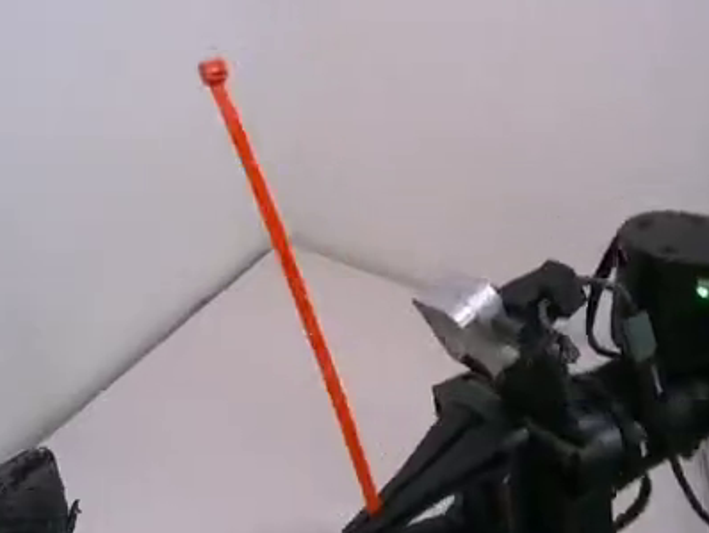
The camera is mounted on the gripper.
1. how far is it the spot at pixel (665, 375) to the spot at pixel (150, 410)
Give it in m. Roughly is fine.
0.57
2. How much distance separates the camera from the spot at pixel (526, 229), in m? Roughly is fine.
1.04
3. depth of the spot at pixel (690, 75)
Give it in m. Roughly is fine.
0.88
4. Between the spot at pixel (690, 75) and the spot at pixel (526, 229), how far is it, in m? Roughly is fine.
0.31
